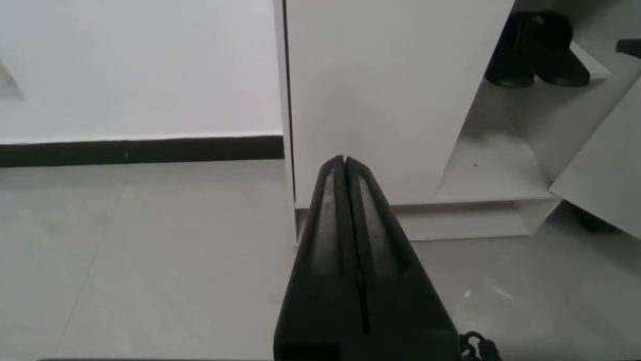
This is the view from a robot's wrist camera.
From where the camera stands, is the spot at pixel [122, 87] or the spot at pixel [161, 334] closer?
The spot at pixel [161, 334] is in front.
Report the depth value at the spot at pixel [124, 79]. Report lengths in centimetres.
The camera is 59.2 cm from the spot at pixel [124, 79].
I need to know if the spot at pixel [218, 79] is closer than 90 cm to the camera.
Yes
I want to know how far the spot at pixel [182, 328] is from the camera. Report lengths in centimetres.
The depth is 52.3 cm.
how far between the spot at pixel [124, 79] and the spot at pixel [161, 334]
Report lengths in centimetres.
approx 42.9 cm
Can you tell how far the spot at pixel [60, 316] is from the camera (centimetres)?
The spot at pixel [60, 316] sits about 52.9 cm away.
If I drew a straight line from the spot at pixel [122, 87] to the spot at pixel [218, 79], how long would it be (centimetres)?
They're about 17.1 cm apart.
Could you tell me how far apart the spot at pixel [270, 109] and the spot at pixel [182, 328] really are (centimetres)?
That's roughly 40.6 cm.
